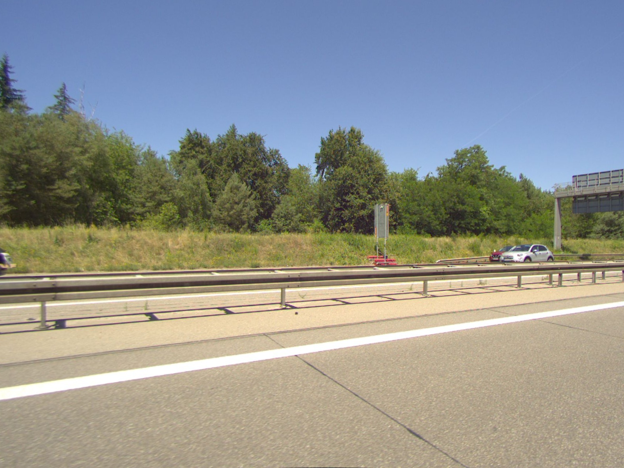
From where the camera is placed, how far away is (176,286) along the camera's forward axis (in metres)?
6.62

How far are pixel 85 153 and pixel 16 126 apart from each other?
273 inches

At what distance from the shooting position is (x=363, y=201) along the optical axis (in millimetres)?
48419

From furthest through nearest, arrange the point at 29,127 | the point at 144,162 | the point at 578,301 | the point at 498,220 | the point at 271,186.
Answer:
the point at 271,186
the point at 498,220
the point at 144,162
the point at 29,127
the point at 578,301

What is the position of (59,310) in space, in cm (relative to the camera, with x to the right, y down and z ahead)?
(-441, 129, 692)

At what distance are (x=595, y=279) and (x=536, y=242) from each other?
38.8 meters

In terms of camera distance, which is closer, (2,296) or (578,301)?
(2,296)

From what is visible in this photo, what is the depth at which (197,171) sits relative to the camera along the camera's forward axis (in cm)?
4960

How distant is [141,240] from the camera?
2621cm

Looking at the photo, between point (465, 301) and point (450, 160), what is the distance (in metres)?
51.9

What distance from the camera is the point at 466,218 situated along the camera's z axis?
49.7 meters

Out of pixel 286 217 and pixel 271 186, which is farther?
pixel 271 186

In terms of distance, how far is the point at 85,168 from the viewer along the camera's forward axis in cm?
4159

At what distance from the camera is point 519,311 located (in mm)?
7268

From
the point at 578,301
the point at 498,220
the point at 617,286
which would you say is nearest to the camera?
the point at 578,301

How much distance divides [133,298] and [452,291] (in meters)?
7.60

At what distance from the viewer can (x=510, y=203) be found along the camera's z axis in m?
55.7

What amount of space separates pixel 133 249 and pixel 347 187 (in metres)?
31.7

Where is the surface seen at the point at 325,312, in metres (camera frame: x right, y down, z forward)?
(0.24, 1.38, 6.95)

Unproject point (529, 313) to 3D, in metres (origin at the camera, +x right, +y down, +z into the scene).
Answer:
(4.08, 1.43, 6.99)

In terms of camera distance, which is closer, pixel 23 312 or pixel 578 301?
pixel 23 312

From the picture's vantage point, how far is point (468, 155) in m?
56.2

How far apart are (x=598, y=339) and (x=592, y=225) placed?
8101 cm
